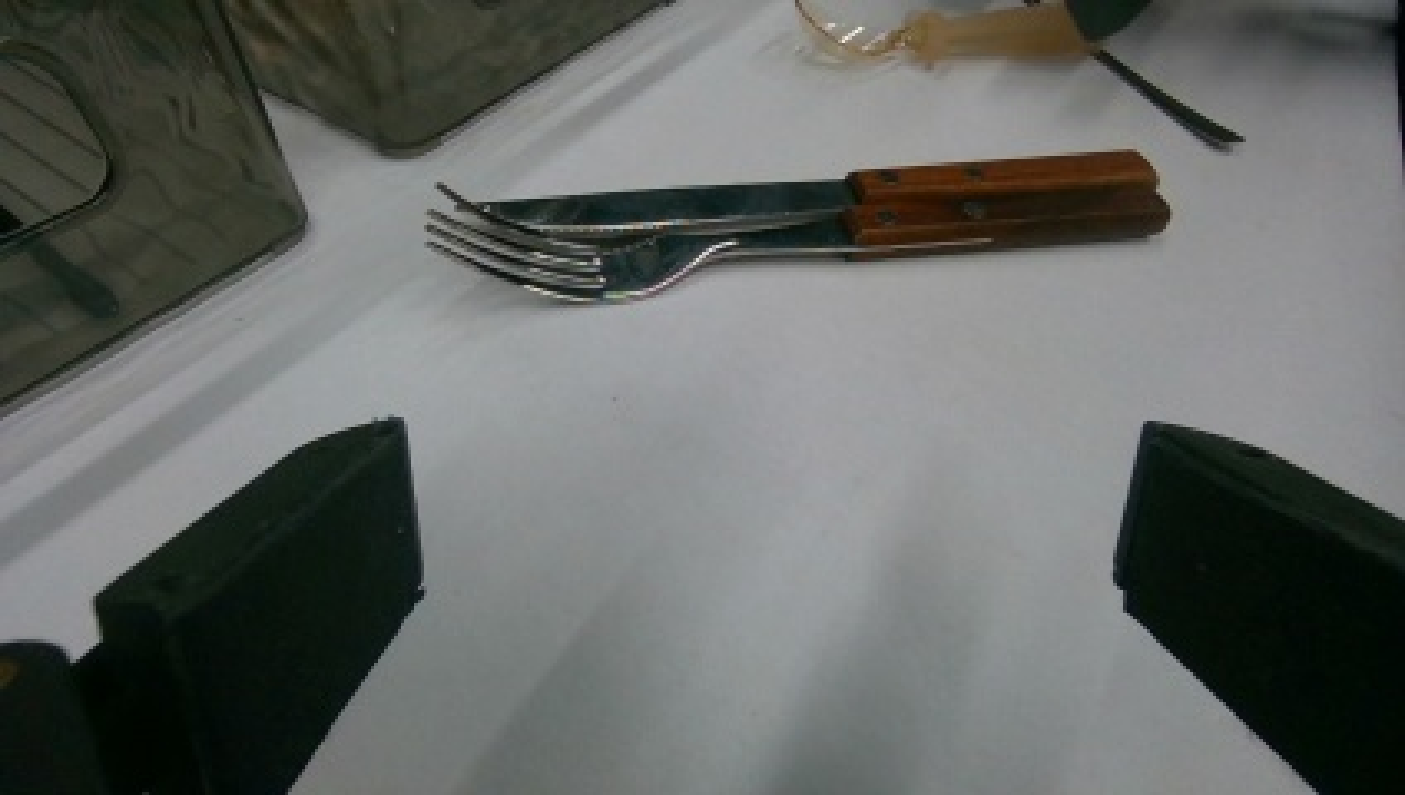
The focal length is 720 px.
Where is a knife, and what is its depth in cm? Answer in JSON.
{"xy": [714, 207], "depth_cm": 19.5}
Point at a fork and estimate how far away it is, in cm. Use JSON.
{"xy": [578, 273], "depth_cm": 17.9}
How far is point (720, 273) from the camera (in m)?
0.188
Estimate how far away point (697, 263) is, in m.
0.187
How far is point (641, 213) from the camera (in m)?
0.190
